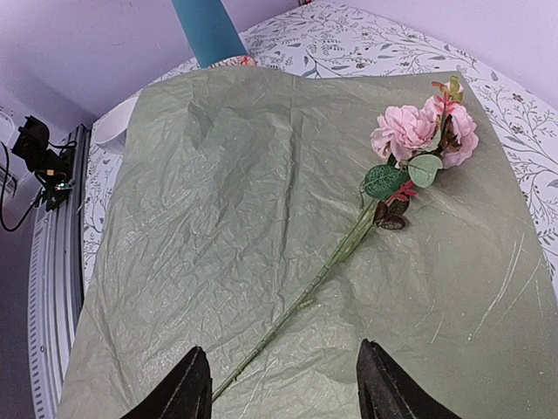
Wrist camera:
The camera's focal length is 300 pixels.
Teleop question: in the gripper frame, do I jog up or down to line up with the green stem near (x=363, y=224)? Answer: Down.
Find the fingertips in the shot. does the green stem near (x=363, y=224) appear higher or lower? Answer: Higher.
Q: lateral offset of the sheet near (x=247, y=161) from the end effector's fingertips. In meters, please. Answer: 0.040 m left.
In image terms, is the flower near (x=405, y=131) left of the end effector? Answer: No.
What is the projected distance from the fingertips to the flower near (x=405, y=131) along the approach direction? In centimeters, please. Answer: About 19.9 cm.
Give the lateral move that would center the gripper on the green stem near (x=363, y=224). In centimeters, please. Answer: 7.4 cm right.
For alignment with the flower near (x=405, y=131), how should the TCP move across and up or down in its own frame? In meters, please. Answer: 0.117 m right and 0.043 m up.
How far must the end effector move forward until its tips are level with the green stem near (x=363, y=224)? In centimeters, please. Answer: About 16.9 cm.
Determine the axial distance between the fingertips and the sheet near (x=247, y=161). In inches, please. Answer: About 10.9 in.
